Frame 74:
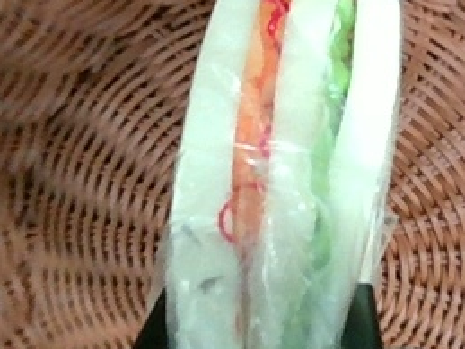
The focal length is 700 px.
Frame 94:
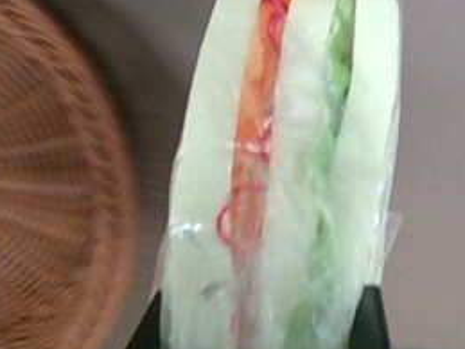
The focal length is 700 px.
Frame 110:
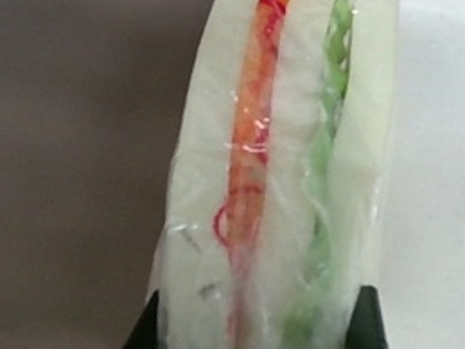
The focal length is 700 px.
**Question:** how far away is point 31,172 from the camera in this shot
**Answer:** 0.272 m.

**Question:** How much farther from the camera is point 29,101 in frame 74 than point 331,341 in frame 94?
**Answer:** 0.127 m.

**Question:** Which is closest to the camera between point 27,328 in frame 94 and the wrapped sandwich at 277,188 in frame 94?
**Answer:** The wrapped sandwich at 277,188 in frame 94.

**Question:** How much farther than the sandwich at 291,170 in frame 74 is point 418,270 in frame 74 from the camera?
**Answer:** 0.107 m.

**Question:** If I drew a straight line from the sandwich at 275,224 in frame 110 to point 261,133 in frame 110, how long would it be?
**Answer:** 0.023 m.

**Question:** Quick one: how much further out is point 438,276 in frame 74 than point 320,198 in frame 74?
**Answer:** 0.105 m.

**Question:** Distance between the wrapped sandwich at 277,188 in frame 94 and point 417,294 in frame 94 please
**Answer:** 0.306 m.

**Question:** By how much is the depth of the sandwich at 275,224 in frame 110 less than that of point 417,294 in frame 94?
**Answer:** 0.280 m.

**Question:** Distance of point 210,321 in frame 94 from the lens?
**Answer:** 0.141 m.

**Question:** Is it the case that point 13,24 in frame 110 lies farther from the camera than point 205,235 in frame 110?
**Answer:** Yes.

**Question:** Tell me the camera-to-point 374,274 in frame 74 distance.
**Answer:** 0.166 m.

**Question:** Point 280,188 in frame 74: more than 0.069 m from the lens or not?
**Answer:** Yes.

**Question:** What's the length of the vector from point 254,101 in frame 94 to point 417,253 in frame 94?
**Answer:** 0.289 m.

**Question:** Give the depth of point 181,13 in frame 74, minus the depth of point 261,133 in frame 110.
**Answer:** 0.101 m.

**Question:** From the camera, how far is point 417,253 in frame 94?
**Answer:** 0.422 m.

